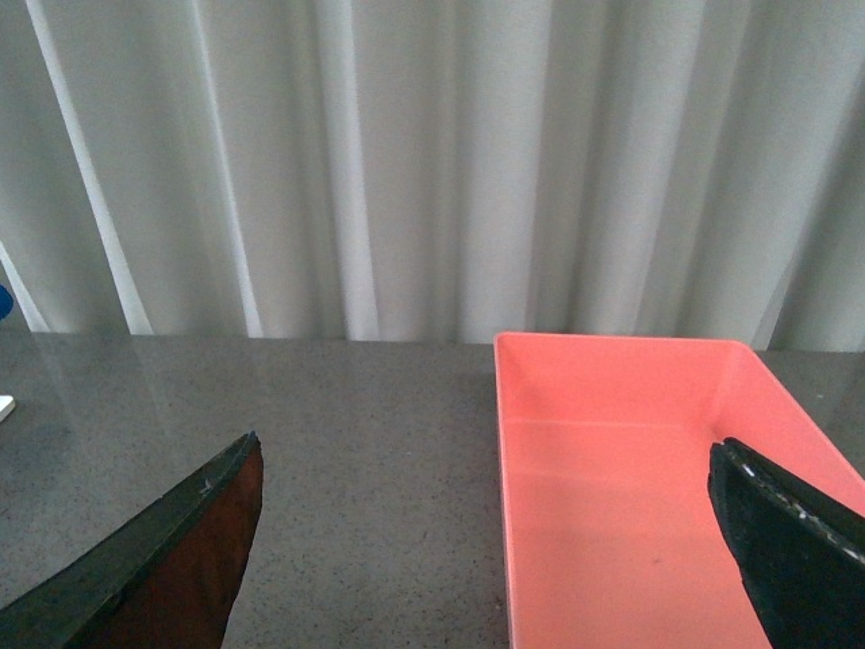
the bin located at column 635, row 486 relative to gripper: Right by 18 centimeters, down by 30 centimeters and forward by 28 centimeters
